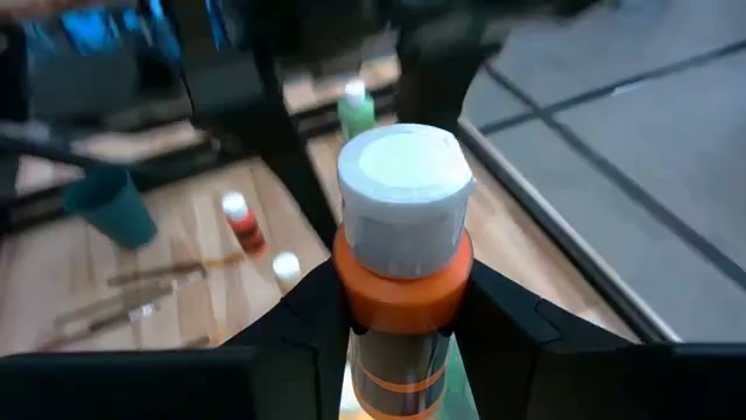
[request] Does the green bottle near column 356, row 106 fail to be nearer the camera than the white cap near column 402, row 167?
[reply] yes
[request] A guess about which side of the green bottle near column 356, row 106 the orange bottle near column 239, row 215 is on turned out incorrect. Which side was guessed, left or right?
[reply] right
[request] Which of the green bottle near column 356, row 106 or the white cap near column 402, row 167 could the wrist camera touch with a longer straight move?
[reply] the green bottle
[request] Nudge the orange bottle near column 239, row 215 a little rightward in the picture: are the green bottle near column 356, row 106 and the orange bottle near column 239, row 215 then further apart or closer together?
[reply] closer together
